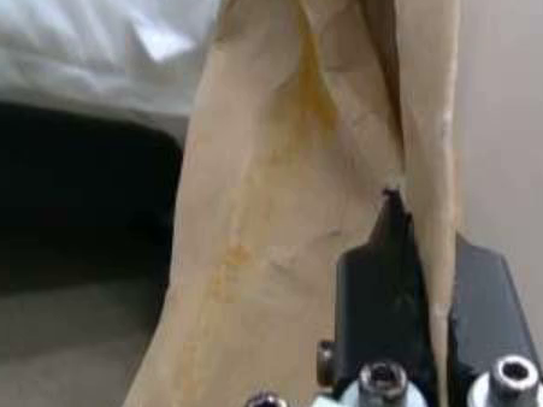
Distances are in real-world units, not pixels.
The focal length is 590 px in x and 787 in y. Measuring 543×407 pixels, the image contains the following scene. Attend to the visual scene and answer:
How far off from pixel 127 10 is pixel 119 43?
4.1 centimetres

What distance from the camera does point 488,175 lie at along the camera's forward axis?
1.261m

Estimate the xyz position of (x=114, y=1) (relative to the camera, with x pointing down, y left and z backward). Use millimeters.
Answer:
(-226, 229, -927)

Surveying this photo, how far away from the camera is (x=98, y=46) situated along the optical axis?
0.909m

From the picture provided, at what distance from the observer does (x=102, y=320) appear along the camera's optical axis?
4.054 ft

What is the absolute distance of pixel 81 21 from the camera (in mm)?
883

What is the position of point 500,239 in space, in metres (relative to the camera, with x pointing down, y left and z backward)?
(0.058, -0.508, -1.240)

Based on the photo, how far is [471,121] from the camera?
1.290 meters

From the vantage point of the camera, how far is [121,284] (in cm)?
139.5

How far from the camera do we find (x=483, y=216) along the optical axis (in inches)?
49.67

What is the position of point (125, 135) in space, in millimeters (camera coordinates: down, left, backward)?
(-89, 250, -1078)

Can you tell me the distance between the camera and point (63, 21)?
2.819ft

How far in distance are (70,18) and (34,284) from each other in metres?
0.529

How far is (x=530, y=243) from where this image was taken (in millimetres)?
1205
